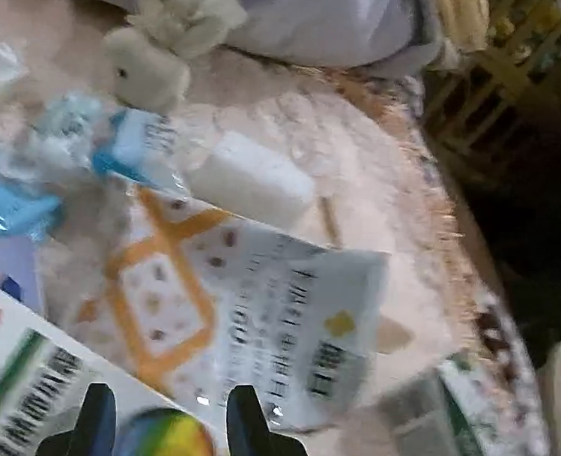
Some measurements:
How far is the surface at (481, 139) from where the picture was taken (mm)? Return JSON. -> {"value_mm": 1183}
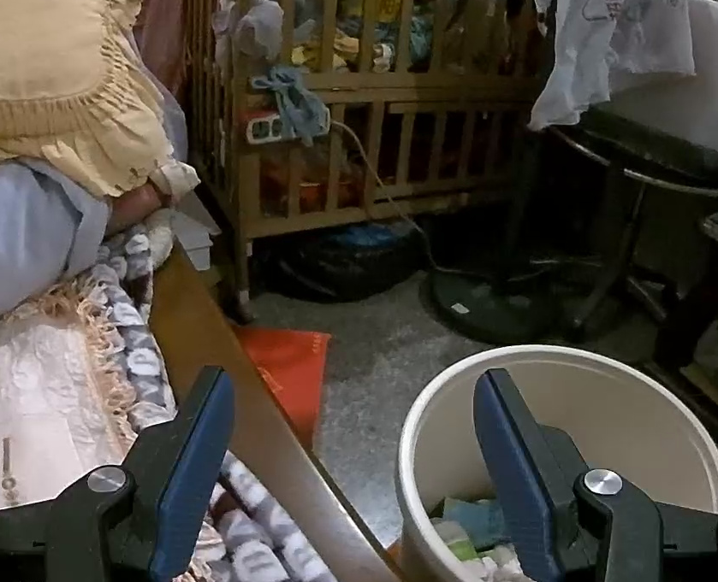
How far is the surface at (447, 461) from where the picture was taken (mm)? Return JSON. -> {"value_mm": 465}
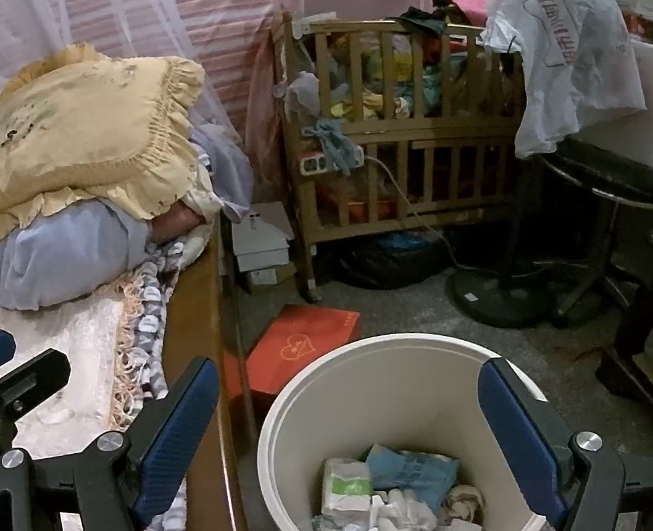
How far is the surface at (28, 138) from where the picture was taken (mm)? Return JSON. -> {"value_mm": 463}
